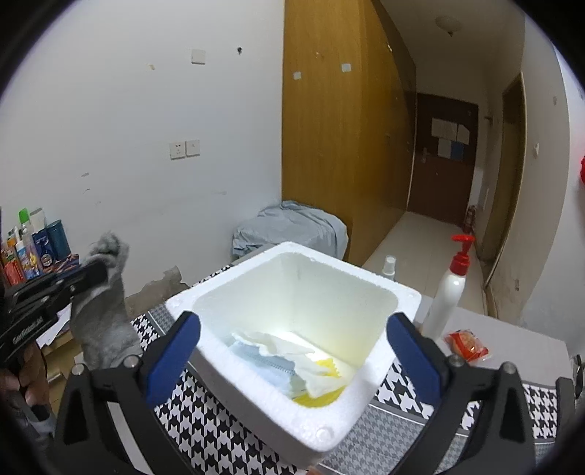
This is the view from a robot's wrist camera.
distance from camera to the point at (463, 133)? Give it in cm.
233.4 centimeters.
If I'm looking through this camera, how far away is the point at (173, 113)? Give it in cm.
82.3 centimeters.
Estimate the distance between the camera and the point at (429, 238). Give it in cm.
251.6 centimeters.
The point at (256, 64) farther than the point at (226, 307) by? Give it in cm.
83.8 centimeters.
Where along the depth axis is the point at (476, 198), counting from the camera? Give it in cm.
258.5 centimeters.
What's the range from the camera to the point at (239, 396)? Give it in cm.
12.0 centimeters.
How far off is the point at (226, 307) from the point at (256, 64)? Give it in cm.
149.8 centimeters.
